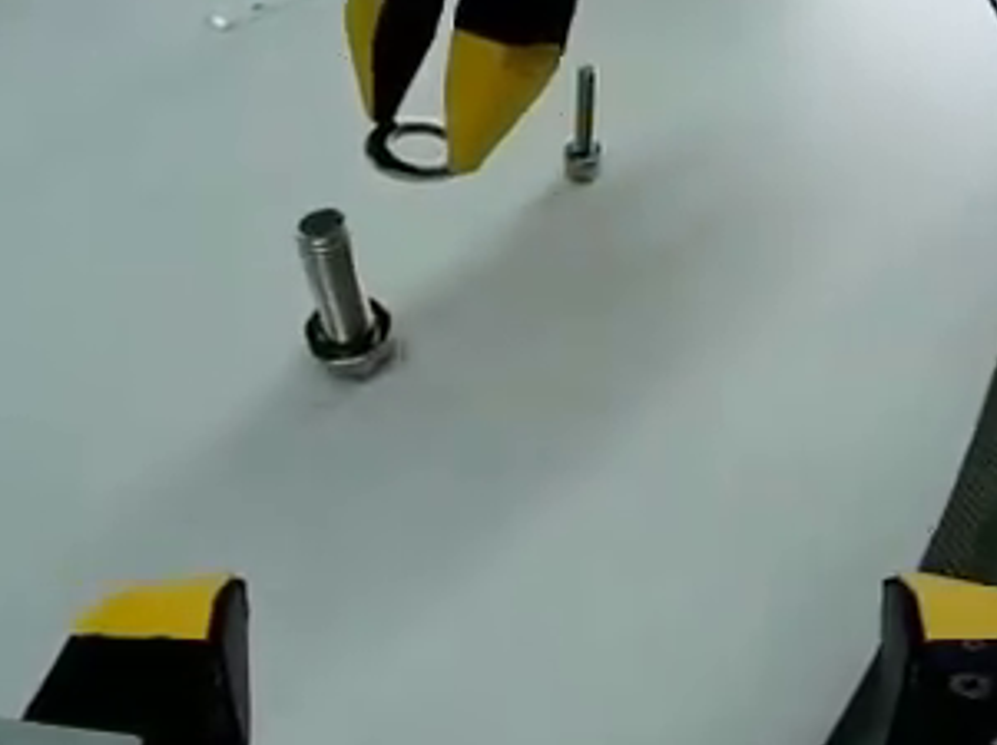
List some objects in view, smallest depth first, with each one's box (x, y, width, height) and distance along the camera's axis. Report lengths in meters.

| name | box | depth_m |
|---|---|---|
| silver metal bolt | [298, 209, 96, 168] | 0.256 |
| silver metal bolt | [563, 66, 40, 119] | 0.350 |

